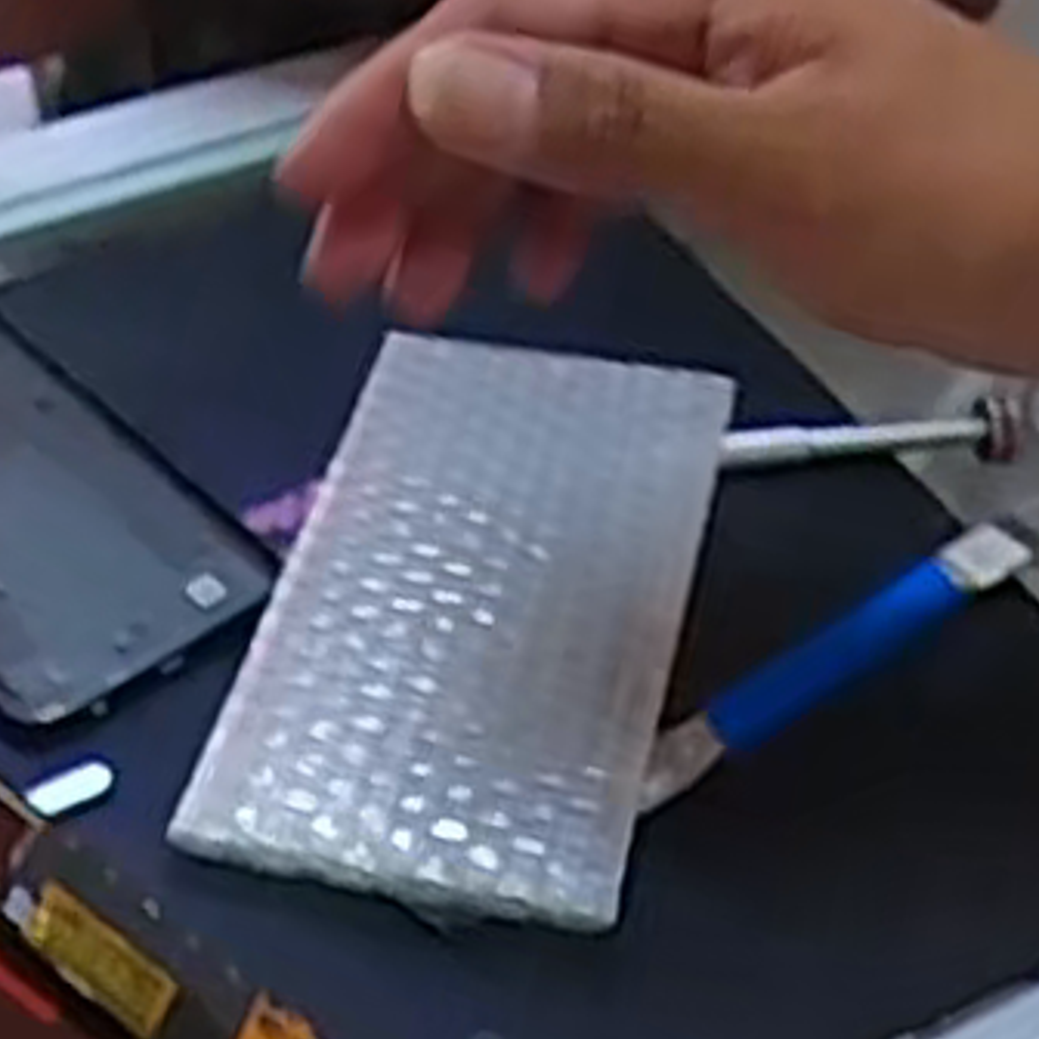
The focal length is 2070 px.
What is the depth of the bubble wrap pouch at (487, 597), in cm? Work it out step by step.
Edges: (513, 346), (386, 900)
Real span ≈ 12.8 cm
Apparent span = √((513 − 386)² + (900 − 346)²) = 568 px
Distance = focal length × real span ÷ apparent span = 2070 × 12.8 ÷ 568 = 46.6 cm
